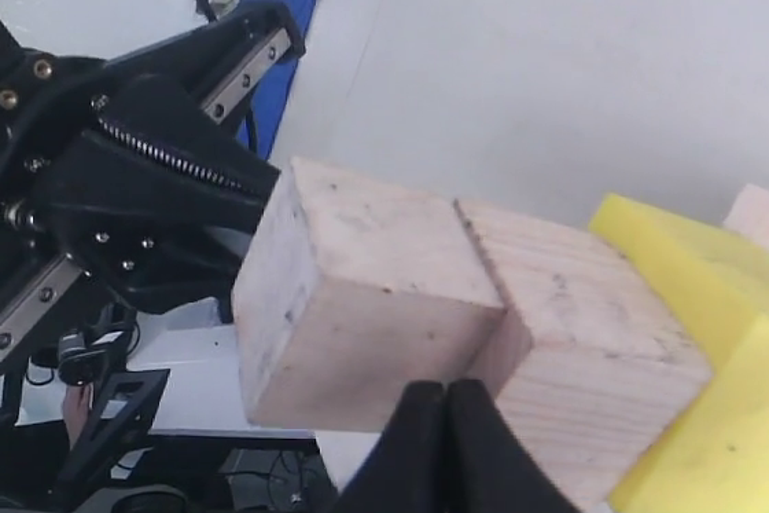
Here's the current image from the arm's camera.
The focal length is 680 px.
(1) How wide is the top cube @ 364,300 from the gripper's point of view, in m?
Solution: ~0.057 meters
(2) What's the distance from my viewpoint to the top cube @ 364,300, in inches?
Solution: ~4.8 inches
